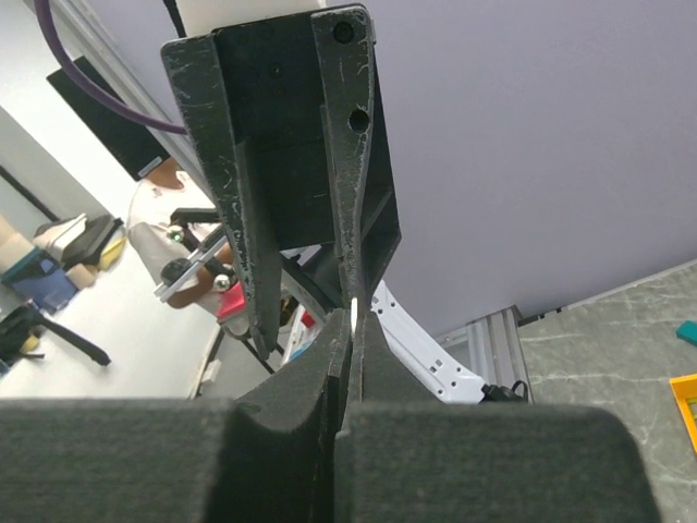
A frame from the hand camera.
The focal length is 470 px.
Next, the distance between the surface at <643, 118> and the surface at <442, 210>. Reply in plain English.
In the real scene, the surface at <643, 118> and the surface at <442, 210> are separated by 308 mm, point to point.
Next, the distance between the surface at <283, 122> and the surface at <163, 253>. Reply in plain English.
In the real scene, the surface at <283, 122> and the surface at <163, 253> are separated by 1318 mm, point to point.
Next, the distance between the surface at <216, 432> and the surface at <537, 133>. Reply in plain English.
In the real scene, the surface at <216, 432> and the surface at <537, 133> are separated by 715 mm, point to point.
